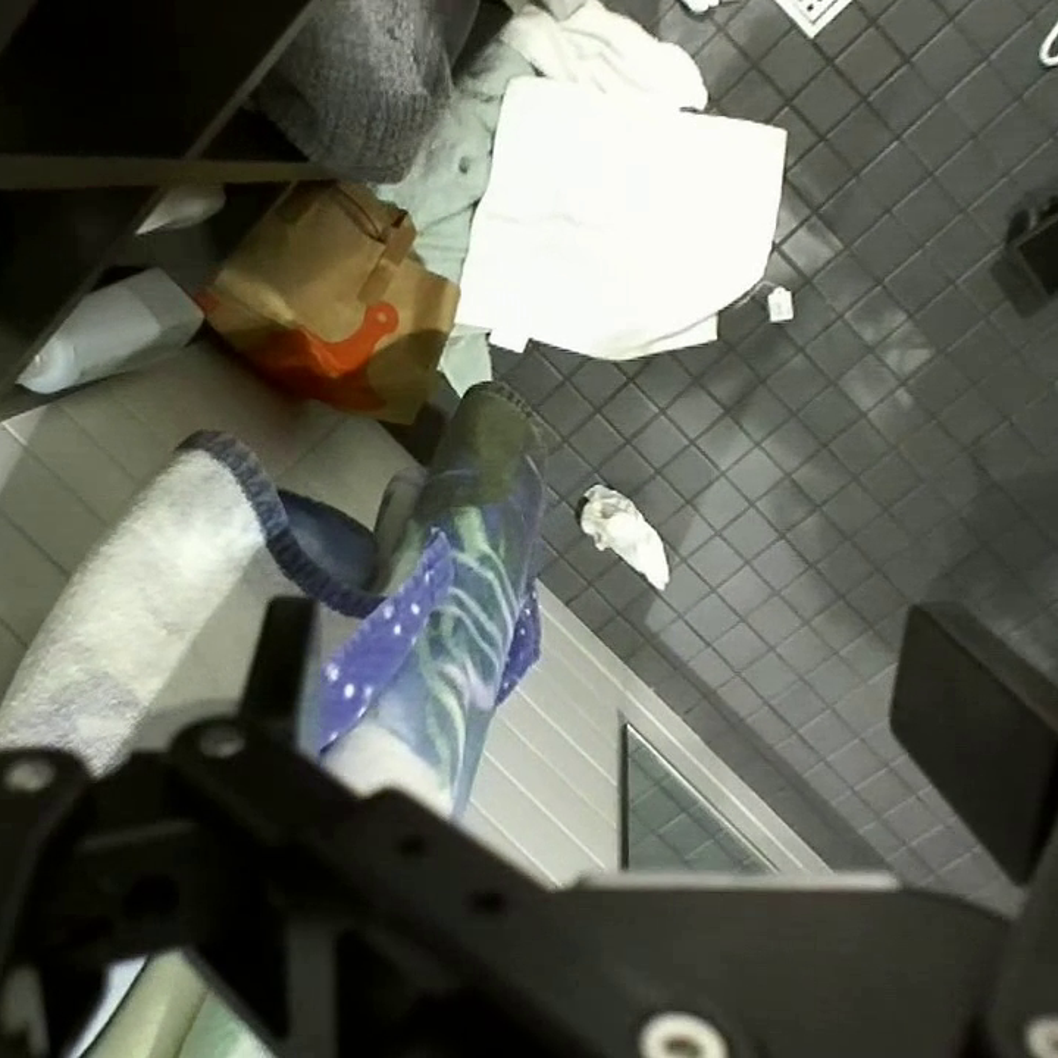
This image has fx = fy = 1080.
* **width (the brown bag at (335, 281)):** 8.4in
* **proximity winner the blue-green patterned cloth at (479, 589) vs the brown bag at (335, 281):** The blue-green patterned cloth
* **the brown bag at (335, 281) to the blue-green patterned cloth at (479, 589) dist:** 20.4in
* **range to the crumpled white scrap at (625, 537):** 51.5in
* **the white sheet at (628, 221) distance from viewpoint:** 45.7in
